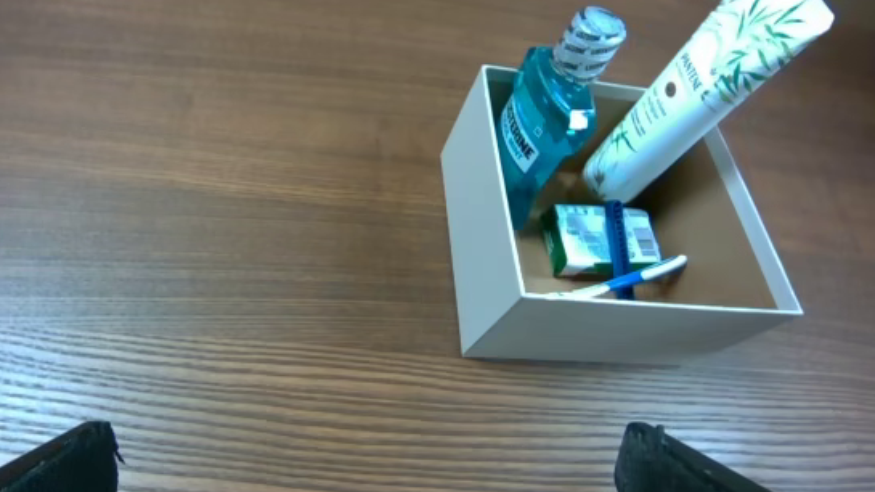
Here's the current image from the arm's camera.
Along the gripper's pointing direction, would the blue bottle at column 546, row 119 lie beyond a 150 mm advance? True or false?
true

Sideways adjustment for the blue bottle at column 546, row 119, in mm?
right by 111 mm

